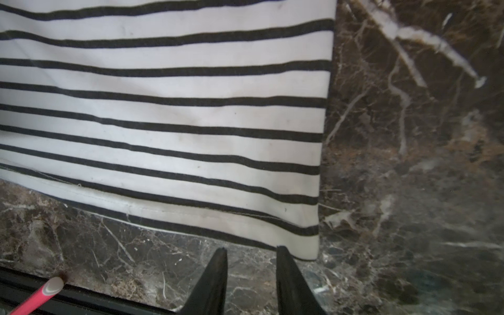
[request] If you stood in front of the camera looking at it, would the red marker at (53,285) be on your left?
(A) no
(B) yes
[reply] (A) no
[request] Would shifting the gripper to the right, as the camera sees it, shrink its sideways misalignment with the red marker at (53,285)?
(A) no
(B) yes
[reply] (A) no
